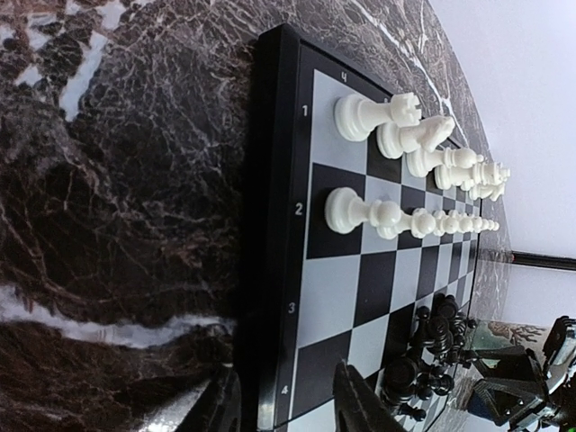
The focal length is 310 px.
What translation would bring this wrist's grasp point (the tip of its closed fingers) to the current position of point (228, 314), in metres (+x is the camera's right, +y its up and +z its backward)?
(-0.020, 0.021, -0.008)

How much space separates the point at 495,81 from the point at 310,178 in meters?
0.37

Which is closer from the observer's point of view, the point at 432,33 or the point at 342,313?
the point at 342,313

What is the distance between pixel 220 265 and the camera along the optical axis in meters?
0.10

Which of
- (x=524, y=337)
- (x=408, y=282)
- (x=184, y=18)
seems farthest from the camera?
(x=524, y=337)

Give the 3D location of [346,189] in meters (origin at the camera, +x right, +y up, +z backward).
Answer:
(0.022, 0.009, -0.103)

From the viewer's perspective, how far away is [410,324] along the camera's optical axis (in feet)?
0.53

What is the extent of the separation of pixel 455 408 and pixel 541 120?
49.0 cm

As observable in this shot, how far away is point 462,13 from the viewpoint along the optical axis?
239 millimetres

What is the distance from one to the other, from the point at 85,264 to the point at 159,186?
0.099 feet

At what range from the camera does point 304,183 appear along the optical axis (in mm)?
97

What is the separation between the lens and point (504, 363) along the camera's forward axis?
0.28 metres

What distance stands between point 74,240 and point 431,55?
272mm

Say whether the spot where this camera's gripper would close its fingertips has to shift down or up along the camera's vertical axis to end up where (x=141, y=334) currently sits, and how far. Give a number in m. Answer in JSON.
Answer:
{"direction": "up", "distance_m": 0.020}

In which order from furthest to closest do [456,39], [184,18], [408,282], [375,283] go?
1. [456,39]
2. [408,282]
3. [375,283]
4. [184,18]

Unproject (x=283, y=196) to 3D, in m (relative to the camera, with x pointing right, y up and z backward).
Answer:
(0.001, 0.006, -0.093)

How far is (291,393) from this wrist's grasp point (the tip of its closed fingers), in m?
0.01

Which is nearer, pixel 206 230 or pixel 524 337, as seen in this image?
pixel 206 230

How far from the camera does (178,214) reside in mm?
87

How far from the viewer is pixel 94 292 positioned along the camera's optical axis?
0.07 meters

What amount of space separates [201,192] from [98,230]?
0.108 feet

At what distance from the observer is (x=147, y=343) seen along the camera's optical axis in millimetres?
81

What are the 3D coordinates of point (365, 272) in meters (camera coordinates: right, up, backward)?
(0.035, -0.023, -0.124)

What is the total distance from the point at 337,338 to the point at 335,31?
0.455ft

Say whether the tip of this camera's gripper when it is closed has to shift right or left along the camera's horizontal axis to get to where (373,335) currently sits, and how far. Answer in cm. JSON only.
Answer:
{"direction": "right", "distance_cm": 4.2}

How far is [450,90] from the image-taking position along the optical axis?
24.5 centimetres
